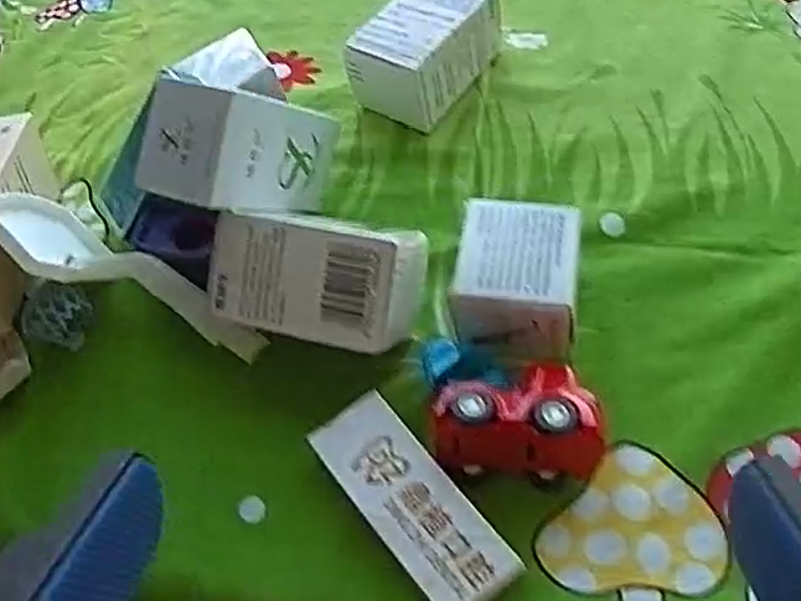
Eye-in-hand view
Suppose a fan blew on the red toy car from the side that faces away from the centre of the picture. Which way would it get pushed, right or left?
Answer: Left.
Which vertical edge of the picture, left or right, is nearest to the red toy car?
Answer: Right.
